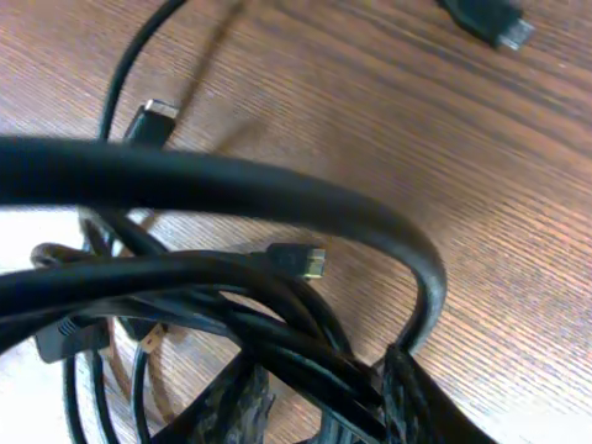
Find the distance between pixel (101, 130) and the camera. 22.1 centimeters
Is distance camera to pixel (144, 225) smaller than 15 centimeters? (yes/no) no
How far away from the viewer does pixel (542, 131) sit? 14.3 centimeters
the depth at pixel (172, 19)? 20.9 centimeters
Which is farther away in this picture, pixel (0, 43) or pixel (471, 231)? pixel (0, 43)
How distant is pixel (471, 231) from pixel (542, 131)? 4.6 centimeters
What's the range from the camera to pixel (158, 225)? 20.7 centimeters
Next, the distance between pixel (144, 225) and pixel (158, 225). 0.9 centimeters
